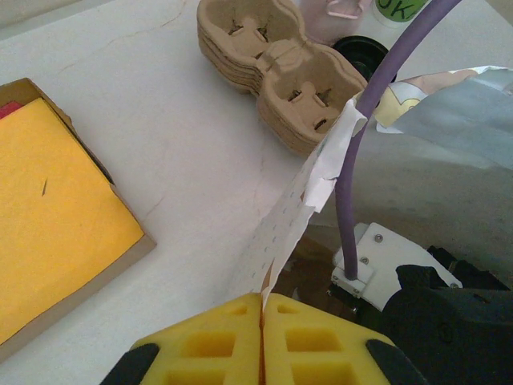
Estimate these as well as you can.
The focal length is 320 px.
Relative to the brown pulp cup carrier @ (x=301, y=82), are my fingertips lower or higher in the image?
lower

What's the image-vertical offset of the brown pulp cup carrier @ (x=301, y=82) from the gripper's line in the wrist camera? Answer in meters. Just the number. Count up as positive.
+0.029

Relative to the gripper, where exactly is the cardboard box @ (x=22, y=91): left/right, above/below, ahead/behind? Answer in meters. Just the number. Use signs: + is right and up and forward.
-0.242, +0.026, +0.259

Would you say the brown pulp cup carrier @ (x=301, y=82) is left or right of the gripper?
right

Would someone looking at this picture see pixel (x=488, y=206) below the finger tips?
no

